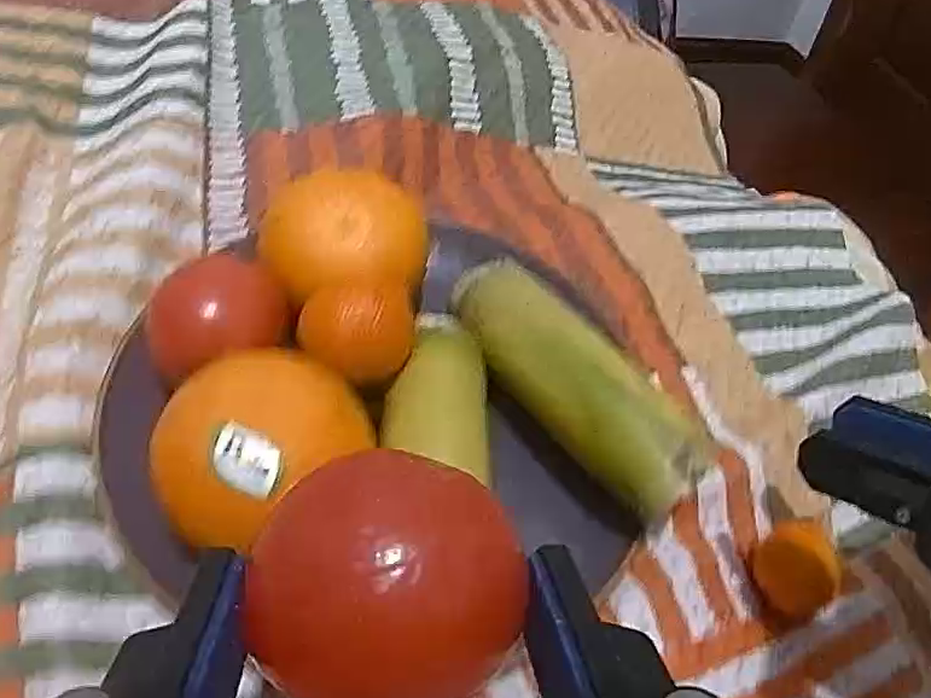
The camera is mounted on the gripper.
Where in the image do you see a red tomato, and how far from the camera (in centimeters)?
(385, 588), 10 centimetres

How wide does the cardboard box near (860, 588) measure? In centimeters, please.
Can't see any cardboard box.

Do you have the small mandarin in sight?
Yes.

